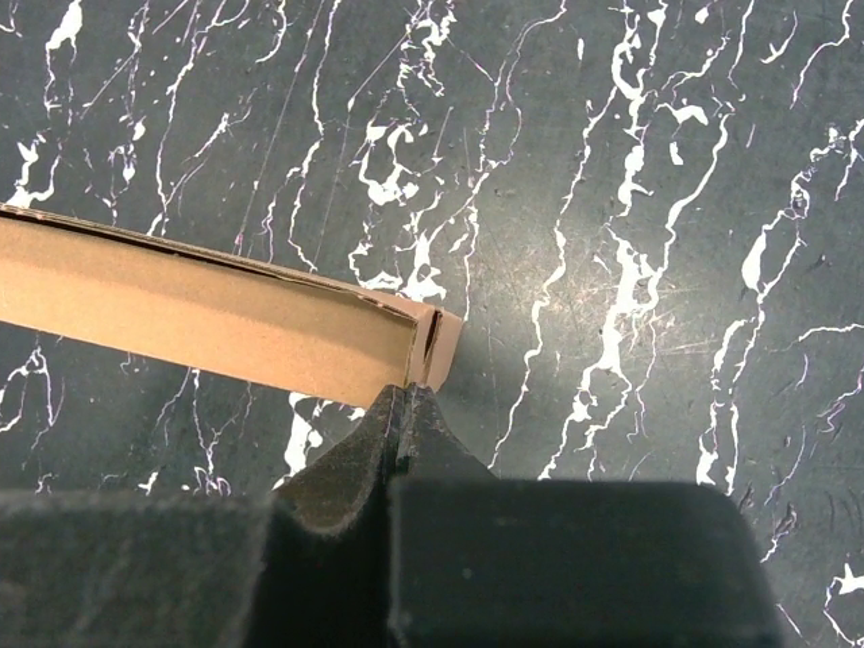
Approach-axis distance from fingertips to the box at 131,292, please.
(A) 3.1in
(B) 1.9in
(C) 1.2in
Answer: (C) 1.2in
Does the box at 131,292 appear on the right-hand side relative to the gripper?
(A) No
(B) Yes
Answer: (A) No
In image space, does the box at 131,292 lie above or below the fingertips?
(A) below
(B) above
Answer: (B) above
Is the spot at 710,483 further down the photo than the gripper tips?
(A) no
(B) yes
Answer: (B) yes
